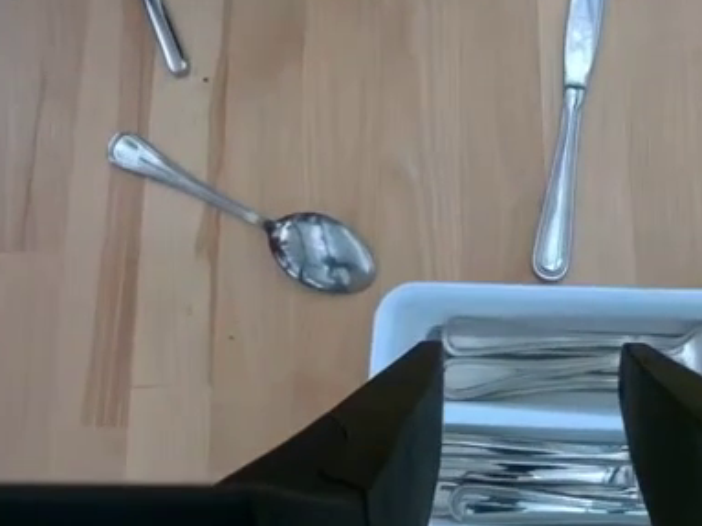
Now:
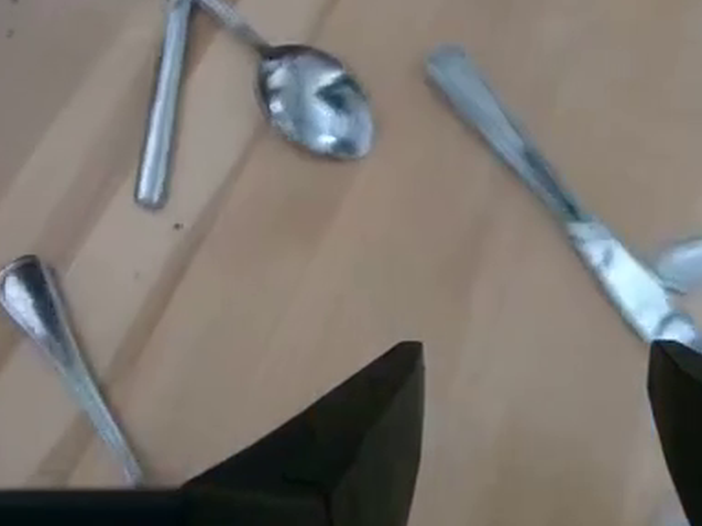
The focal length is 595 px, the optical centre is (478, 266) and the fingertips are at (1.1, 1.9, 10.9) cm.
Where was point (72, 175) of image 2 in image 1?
[118, 72]
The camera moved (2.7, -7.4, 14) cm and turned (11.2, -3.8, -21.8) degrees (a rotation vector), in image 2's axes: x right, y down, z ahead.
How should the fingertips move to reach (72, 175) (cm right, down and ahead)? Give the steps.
Match in image 1: (118, 72)
Lens distortion: small
With the camera's turn undone = (118, 72) rotated by (-11.2, 3.8, 21.8) degrees = (255, 96)
Disparity in x = 255 - 72 = 183 px
Pixels from centre = 255 - 478 = -223 px
Depth = (focal length * move right - pixels from centre * move ahead) / disparity = (595 * 2.7 - (-223) * 14) / 183 = (1606.5 - (-3122)) / 183 = 4728.5 / 183 = 25.8 cm
Right of the camera: about -17.8 cm
Down from the camera: about -4.0 cm
Offset = (right, down, depth) - fingertips = (-17.8, -4.0, 25.8) - (1.1, 1.9, 10.9) = (-18.9, -5.9, 14.9) cm
If I closed now, would that point be between the fingertips? no
